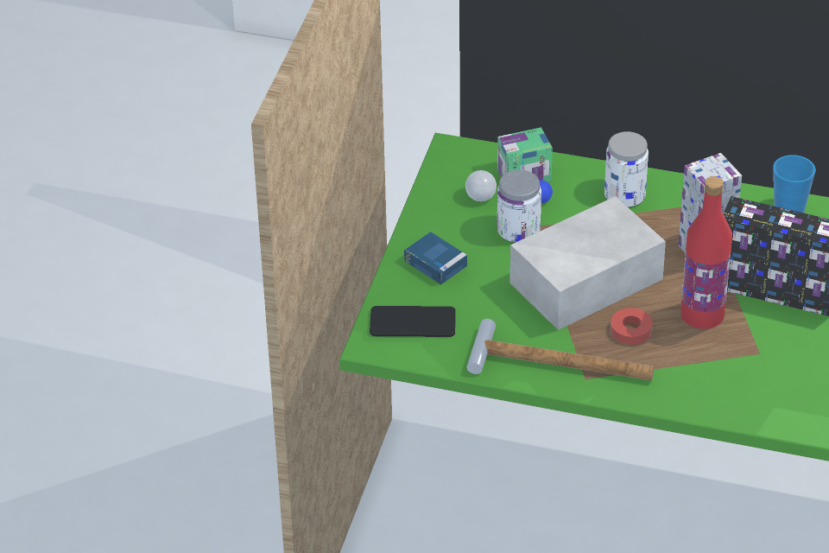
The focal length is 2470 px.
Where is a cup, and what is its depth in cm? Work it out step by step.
Pixel: (793, 182)
Edges: (785, 207), (797, 155)
Size in pixels = sqrt((797 - 785)^2 + (207 - 155)^2) = 53 px
True size: about 9.8 cm
Distance from the camera = focal length * true size / size in pixels = 2470 * 9.8 / 53 = 456.7 cm
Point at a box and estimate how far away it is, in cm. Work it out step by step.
Pixel: (586, 262)
Edges: (521, 293), (653, 230)
Size in pixels = sqrt((653 - 521)^2 + (293 - 230)^2) = 146 px
True size: about 25.4 cm
Distance from the camera = focal length * true size / size in pixels = 2470 * 25.4 / 146 = 429.7 cm
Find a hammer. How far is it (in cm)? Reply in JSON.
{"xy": [547, 357], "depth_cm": 418.5}
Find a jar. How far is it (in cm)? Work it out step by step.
Pixel: (518, 205)
Edges: (519, 169), (519, 240)
Size in pixels = 240 - 169 = 71 px
True size: about 12.7 cm
Distance from the camera = focal length * true size / size in pixels = 2470 * 12.7 / 71 = 441.8 cm
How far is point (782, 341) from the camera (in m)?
4.235
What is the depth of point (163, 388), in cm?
532.2
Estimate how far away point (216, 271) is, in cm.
559.2
